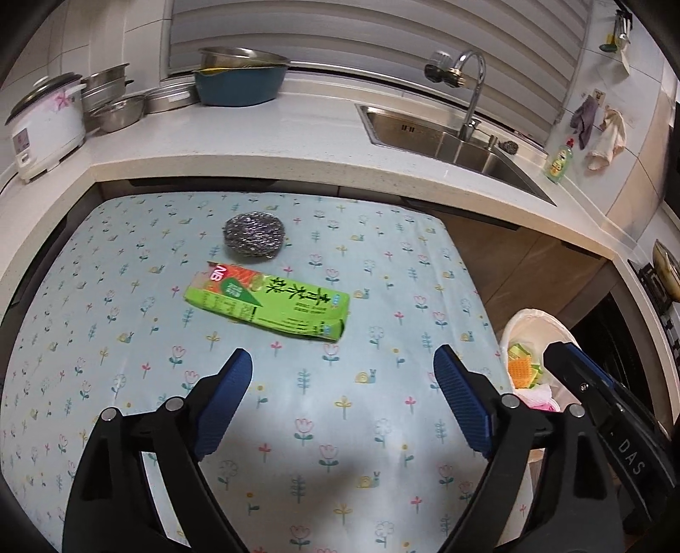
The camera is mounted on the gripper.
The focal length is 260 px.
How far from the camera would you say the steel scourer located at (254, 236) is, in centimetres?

27.4 cm

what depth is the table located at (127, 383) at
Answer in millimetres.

173 mm

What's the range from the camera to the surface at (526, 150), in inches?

33.7 in

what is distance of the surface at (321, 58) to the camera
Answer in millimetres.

666 mm

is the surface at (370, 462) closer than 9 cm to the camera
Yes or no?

no

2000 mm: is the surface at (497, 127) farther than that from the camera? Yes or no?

no

